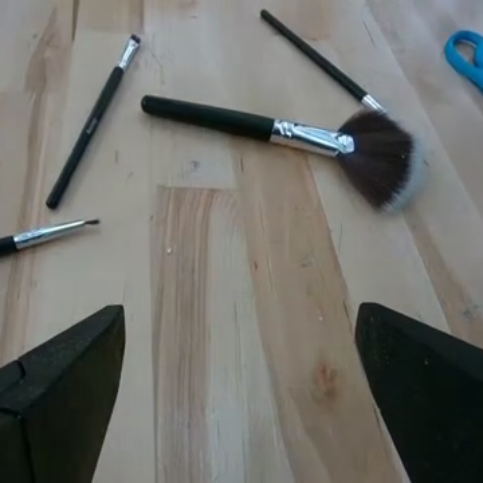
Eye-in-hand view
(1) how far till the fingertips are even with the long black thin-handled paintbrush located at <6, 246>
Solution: roughly 6.7 cm
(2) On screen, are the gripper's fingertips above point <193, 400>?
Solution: yes
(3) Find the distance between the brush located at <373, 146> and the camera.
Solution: roughly 22.4 cm
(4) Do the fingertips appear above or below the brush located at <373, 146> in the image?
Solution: below
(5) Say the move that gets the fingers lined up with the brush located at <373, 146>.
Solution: 7.8 cm right, then 2.7 cm up
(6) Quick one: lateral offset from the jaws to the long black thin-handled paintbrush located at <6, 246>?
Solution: 8.9 cm left
